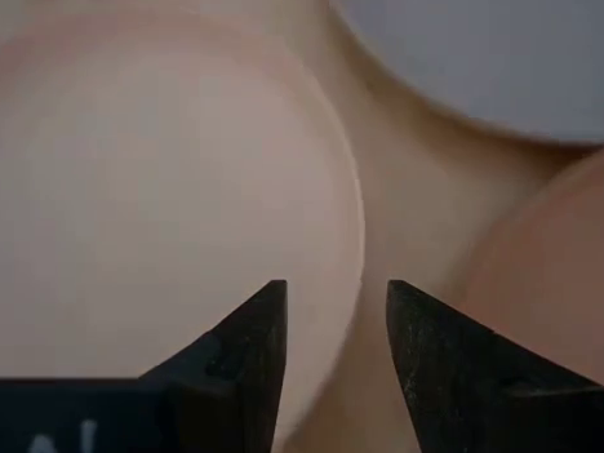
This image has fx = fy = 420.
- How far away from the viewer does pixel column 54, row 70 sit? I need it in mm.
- 188 millimetres
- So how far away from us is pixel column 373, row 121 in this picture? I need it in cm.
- 17.0 centimetres
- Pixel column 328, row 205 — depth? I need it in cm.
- 16.3 centimetres
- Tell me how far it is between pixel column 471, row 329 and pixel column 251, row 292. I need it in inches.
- 3.8 inches
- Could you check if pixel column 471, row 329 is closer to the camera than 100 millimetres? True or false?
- true
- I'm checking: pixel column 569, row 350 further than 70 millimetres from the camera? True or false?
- true
